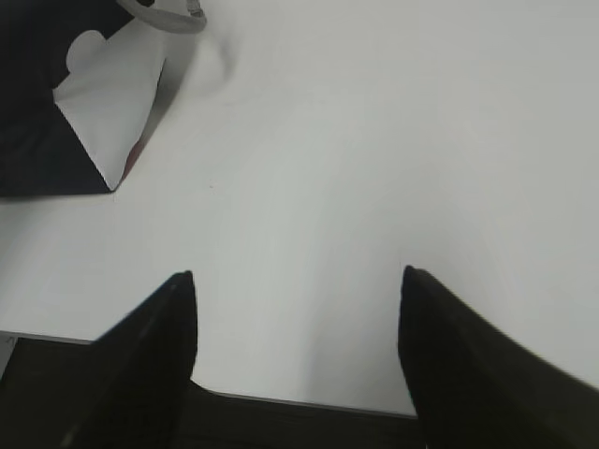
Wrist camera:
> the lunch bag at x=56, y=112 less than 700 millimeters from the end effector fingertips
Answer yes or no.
yes
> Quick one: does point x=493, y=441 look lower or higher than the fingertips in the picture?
lower
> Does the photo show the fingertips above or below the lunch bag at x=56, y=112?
below
